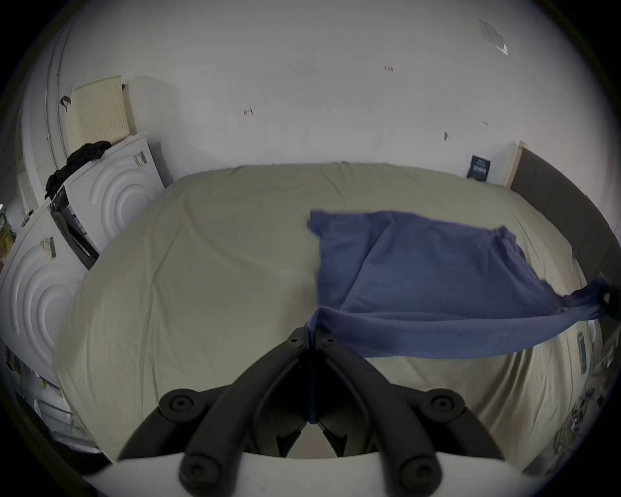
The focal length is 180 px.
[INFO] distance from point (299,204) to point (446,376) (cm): 47
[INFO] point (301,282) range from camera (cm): 29
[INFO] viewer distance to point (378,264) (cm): 29
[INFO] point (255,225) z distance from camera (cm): 42
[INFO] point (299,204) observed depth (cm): 47
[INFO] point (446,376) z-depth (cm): 16
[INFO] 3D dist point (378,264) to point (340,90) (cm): 77
